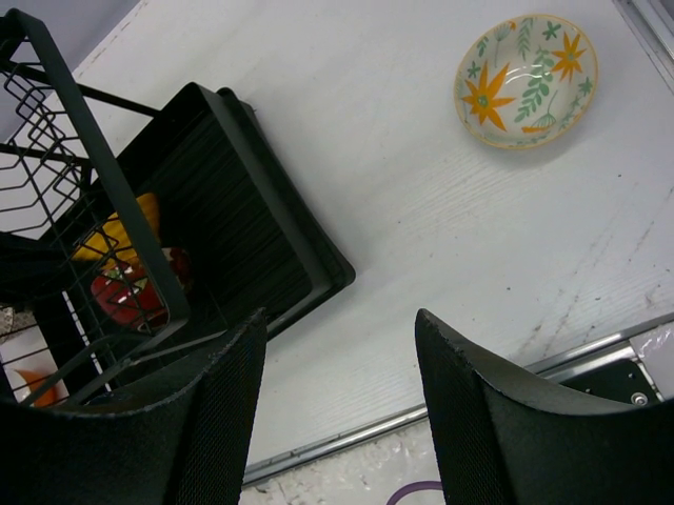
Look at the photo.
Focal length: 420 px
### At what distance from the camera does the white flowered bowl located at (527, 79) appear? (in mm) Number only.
410

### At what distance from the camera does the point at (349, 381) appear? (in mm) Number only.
507

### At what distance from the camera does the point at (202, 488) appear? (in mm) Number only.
79

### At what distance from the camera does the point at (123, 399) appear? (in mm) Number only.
73

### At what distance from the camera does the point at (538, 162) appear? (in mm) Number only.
418

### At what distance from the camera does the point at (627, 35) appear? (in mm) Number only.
385

